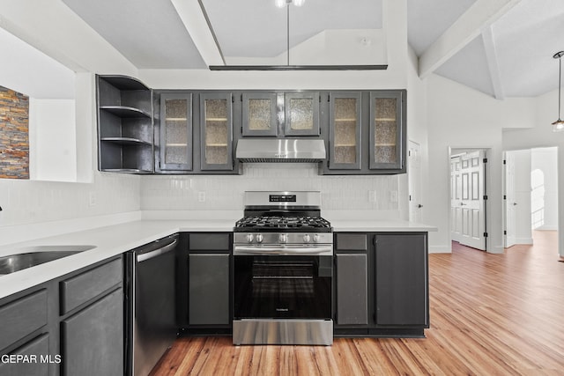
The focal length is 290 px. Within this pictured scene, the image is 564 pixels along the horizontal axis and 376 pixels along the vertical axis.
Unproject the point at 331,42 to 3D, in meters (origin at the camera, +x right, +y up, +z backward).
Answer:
(0.58, 1.69, -3.36)

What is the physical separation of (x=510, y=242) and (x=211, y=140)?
6955 millimetres

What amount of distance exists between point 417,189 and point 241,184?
12.4ft

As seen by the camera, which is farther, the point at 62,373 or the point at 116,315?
the point at 116,315

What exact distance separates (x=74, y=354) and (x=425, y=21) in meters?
5.46

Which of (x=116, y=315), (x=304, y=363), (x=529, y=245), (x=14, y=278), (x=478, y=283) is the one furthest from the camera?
(x=529, y=245)

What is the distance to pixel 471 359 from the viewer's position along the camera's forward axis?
214 cm

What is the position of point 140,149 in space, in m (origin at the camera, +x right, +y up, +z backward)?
(-1.38, 0.38, -2.83)

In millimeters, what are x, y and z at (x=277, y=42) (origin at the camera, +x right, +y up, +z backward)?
(-59, 1781, -3543)

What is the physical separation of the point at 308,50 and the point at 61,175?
2.92 metres

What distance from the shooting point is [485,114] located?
5.68m

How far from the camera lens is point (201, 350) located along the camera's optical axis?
2287 millimetres

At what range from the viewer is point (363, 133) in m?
2.82

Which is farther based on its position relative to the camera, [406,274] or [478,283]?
[478,283]

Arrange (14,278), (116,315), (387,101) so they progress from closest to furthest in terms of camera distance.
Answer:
1. (14,278)
2. (116,315)
3. (387,101)

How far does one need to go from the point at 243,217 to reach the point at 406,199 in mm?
2947

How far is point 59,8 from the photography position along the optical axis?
2.03 metres

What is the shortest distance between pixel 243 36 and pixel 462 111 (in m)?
4.57

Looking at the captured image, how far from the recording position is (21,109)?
2.85m

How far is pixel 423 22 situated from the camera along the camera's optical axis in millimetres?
4426

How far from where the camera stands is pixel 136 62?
9.62ft

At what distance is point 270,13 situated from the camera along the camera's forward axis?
3.16 meters
